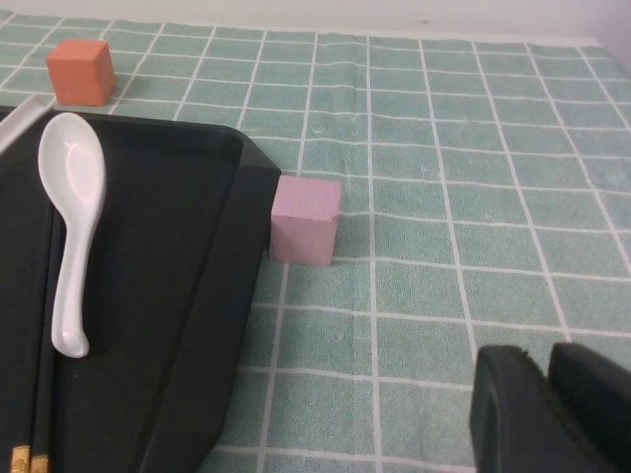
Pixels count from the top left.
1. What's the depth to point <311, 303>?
30.0 centimetres
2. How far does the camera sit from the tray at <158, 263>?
30.9 centimetres
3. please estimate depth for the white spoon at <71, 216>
31.0 centimetres
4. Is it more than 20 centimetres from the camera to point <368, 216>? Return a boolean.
true
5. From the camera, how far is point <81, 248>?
29.1 centimetres
